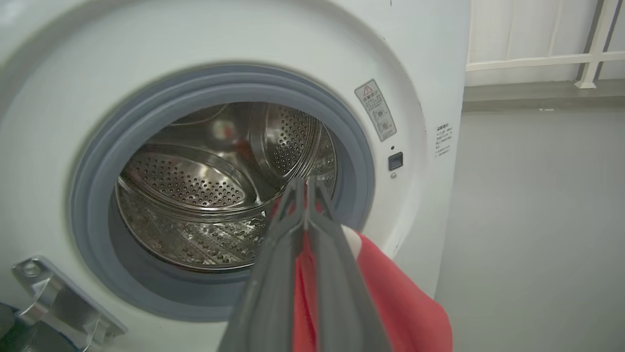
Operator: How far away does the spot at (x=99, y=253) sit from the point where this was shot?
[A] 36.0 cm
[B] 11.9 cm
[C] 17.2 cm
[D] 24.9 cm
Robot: [D]
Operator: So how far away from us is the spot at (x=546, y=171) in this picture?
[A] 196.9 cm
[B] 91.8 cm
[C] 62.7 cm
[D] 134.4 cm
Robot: [B]
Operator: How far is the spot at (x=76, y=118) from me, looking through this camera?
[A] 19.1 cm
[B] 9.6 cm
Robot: [A]
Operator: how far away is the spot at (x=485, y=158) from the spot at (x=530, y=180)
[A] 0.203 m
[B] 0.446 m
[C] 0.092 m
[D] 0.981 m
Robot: [A]
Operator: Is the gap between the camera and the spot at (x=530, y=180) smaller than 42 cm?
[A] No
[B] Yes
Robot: [A]
